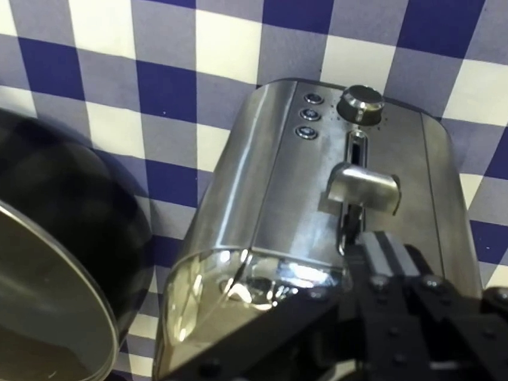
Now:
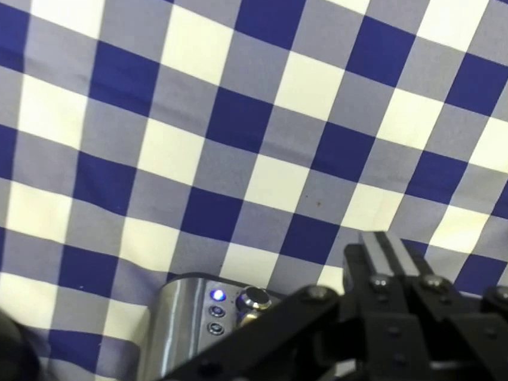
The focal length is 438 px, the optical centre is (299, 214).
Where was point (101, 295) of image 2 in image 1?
[186, 119]
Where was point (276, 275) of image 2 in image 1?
[394, 75]
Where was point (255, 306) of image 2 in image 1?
[362, 106]
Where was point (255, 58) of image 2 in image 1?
out of view
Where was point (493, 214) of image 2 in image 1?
out of view
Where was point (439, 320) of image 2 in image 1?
on the gripper
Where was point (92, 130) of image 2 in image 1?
out of view
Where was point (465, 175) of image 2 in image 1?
out of view
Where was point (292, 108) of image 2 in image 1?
out of view
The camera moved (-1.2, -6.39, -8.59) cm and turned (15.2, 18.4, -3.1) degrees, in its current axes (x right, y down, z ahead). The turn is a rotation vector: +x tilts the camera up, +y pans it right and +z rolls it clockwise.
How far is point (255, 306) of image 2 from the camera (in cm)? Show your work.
Same point in image 1: (362, 106)
Lens distortion: small
Without the rotation = (362, 106) rotated by (-15.2, -18.4, 3.1) degrees = (222, 225)
Disparity in y = 225 - 306 = -81 px
Pixels from centre = 225 - 214 = 11 px
Depth = (focal length · move down - pixels from centre · move ahead) / disparity = (438 · (-6.39) - 11 · (-8.59)) / (-81) = (-2798.82 - (-94.49)) / (-81) = -2704.33 / (-81) = 33.4 cm
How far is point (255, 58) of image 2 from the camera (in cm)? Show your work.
Same point in image 1: out of view, so can't triangulate
Estimated depth ≈ 32.7 cm
